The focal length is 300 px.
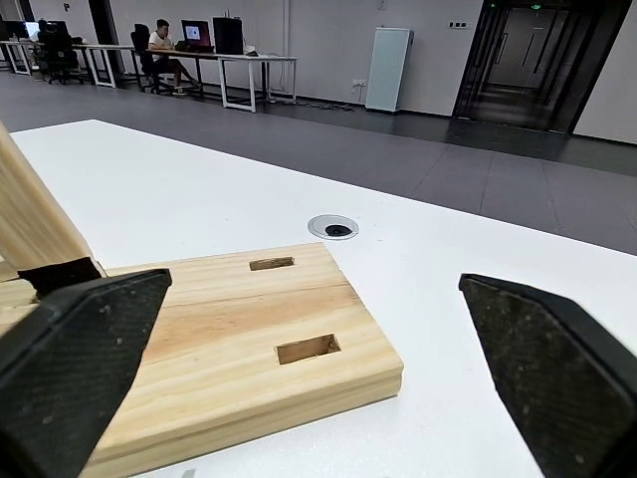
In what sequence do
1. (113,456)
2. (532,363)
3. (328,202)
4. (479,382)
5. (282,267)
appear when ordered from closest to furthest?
1. (532,363)
2. (113,456)
3. (479,382)
4. (282,267)
5. (328,202)

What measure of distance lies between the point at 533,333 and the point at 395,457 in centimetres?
11.8

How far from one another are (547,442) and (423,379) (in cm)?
13.2

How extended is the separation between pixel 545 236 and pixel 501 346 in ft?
1.139

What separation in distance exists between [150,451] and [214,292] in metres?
0.094

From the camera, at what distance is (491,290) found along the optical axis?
3.18 inches

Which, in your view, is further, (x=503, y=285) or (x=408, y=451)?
(x=408, y=451)

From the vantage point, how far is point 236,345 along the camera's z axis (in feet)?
0.557

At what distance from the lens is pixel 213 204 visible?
36.8 centimetres

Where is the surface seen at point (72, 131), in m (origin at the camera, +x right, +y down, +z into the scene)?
(-0.475, -0.243, 0.583)

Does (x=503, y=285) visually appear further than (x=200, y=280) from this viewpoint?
No

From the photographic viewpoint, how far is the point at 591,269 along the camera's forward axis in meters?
0.298

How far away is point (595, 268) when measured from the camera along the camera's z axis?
300 mm

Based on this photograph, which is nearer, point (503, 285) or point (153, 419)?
point (503, 285)

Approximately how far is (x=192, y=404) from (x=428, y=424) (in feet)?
0.402

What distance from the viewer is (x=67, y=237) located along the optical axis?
0.163 metres

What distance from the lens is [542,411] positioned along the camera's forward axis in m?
0.063

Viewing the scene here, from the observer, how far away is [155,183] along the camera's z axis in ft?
1.339

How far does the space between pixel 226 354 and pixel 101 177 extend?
0.386m

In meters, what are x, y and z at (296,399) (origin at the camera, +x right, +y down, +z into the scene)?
(-0.011, 0.071, 0.152)

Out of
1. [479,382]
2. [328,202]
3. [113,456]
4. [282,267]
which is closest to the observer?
[113,456]

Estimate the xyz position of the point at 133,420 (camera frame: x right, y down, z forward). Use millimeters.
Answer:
(-81, 72, 134)

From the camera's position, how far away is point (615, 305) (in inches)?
10.06
